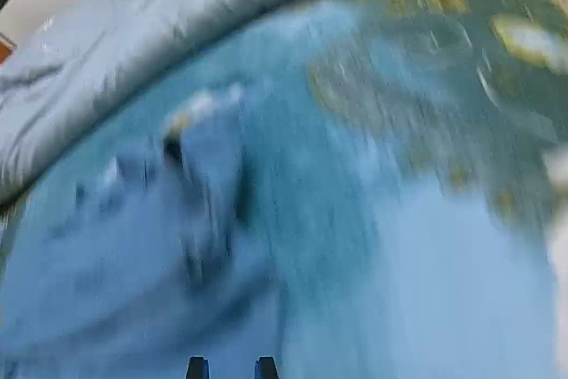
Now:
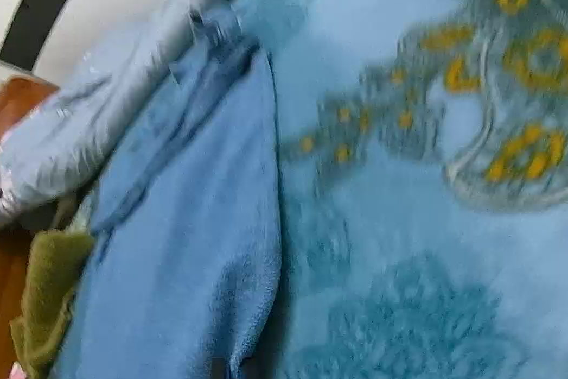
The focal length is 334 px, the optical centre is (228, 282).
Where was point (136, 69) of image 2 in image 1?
[83, 85]
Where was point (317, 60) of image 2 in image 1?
out of view
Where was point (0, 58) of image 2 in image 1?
out of view
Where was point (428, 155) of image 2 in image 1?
out of view
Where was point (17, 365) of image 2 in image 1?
out of view
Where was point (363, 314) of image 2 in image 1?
out of view
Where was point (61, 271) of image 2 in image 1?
out of view
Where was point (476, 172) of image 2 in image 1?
out of view
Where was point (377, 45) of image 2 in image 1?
out of view
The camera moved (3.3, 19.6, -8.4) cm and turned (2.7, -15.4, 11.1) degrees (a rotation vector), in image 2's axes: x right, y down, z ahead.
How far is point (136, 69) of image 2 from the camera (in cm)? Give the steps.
Match in image 1: (83, 85)
Lens distortion: too large to triangulate
Depth by eye ≈ 57.3 cm
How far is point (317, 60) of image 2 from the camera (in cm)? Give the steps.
Match in image 1: out of view, so can't triangulate
Depth by eye ≈ 17.1 cm
